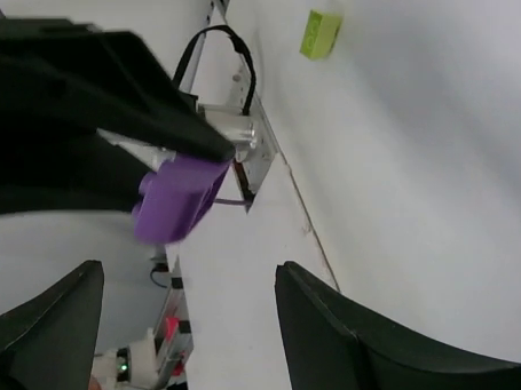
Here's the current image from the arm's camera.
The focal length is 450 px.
**Question:** Which is it in the photo: is the lime green lego located at (322, 28) to the left or to the right of the purple lego located at (180, 193)?
**Answer:** Right.

**Question:** Would carrying the lime green lego located at (322, 28) to the purple lego located at (180, 193) move it farther from the camera or closer to the camera?
**Answer:** Closer.

**Question:** In image coordinates, must the lime green lego located at (322, 28) move up or down to reach the purple lego located at (180, 193)?
**Answer:** Down.

**Question:** Do you think the lime green lego located at (322, 28) is too wide for the gripper fingers if they open to 5 cm? Return a boolean.
**Answer:** False

